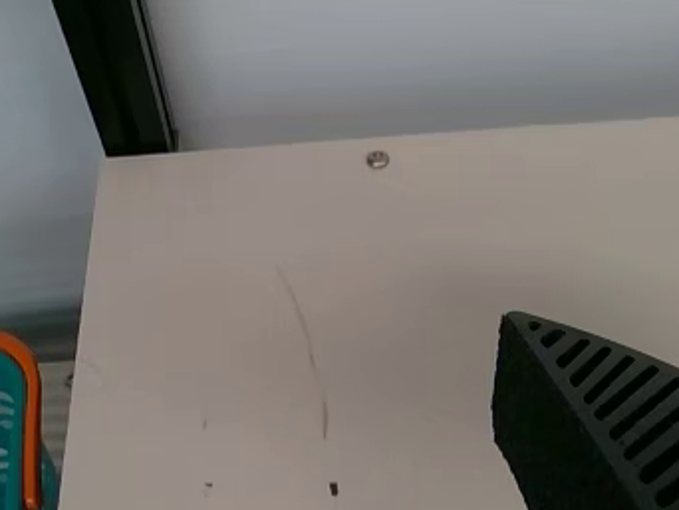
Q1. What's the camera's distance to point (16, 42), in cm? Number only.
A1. 46.2

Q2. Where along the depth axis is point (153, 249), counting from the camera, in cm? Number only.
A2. 43.5

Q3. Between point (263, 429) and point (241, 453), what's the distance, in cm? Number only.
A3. 1.6

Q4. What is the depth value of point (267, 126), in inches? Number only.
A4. 20.9

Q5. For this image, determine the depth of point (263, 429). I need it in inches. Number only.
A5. 14.4

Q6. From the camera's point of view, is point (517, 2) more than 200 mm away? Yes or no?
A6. yes

